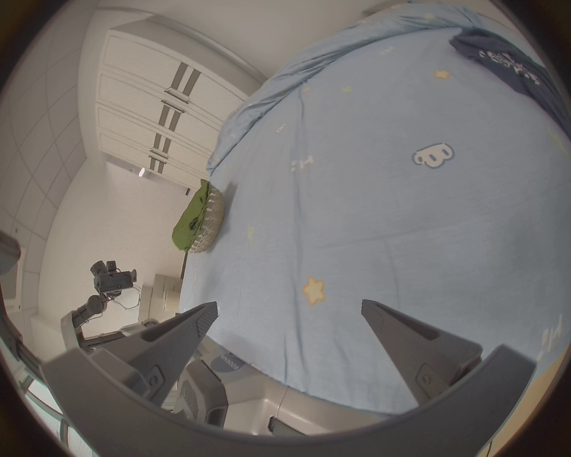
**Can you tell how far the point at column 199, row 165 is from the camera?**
roughly 1.617 metres

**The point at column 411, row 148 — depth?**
roughly 0.153 metres

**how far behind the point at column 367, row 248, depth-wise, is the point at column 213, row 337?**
roughly 0.183 metres

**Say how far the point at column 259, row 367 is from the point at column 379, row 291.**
roughly 0.242 metres

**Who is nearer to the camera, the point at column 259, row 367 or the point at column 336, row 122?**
the point at column 259, row 367

